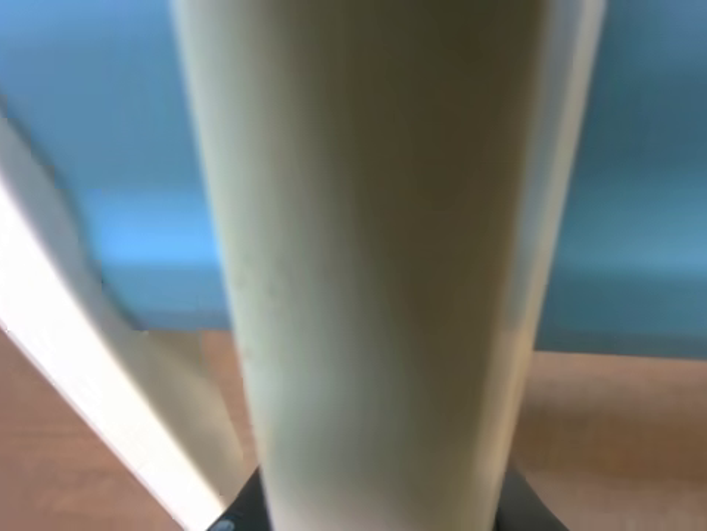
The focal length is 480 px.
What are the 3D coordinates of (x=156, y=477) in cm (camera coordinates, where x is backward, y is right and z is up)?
(-12.2, -4.9, -5.3)

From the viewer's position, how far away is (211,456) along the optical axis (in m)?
0.123

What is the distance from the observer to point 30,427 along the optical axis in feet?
1.134

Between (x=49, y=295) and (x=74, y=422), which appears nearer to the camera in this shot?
(x=49, y=295)

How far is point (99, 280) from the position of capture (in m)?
0.084

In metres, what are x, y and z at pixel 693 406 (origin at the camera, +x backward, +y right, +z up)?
(-0.256, 0.189, -0.079)

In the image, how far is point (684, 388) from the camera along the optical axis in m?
0.262

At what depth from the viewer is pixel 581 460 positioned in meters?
0.252

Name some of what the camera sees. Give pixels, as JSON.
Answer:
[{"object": "pipette", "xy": [385, 250]}]

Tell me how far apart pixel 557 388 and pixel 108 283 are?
263 millimetres

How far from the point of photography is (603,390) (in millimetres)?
272

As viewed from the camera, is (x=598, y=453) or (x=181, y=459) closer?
(x=181, y=459)

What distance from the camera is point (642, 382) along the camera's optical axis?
0.884ft

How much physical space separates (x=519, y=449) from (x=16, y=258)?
25.8cm

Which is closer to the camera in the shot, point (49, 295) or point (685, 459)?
point (49, 295)

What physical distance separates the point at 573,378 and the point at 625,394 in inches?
1.13

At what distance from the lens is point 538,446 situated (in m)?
0.262

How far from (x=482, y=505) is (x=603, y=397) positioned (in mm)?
248
